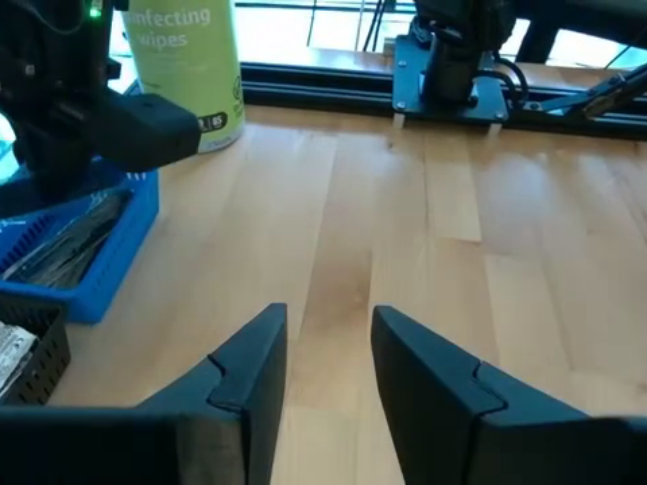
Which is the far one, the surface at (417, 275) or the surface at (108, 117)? The surface at (417, 275) is farther.
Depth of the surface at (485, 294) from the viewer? 35.2 cm.
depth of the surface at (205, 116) Somewhere near 43.0 cm.
